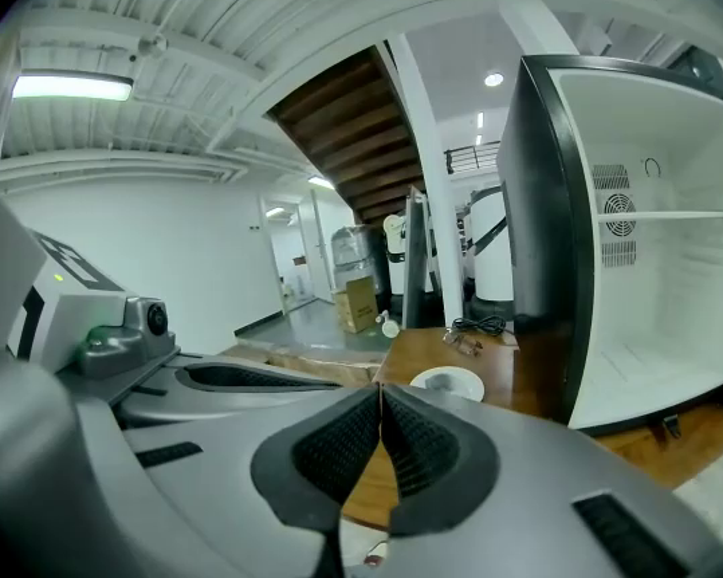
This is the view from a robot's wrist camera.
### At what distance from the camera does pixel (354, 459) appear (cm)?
Close to 8.1 centimeters.

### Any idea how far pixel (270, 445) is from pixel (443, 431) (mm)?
62 millimeters or so.

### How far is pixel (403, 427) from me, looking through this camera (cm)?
Estimated at 8.4 centimeters.

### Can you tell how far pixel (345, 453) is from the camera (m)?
0.077 meters, roughly.

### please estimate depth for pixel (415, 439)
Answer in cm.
7.5 centimeters from the camera.

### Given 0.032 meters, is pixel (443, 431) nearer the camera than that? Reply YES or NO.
NO

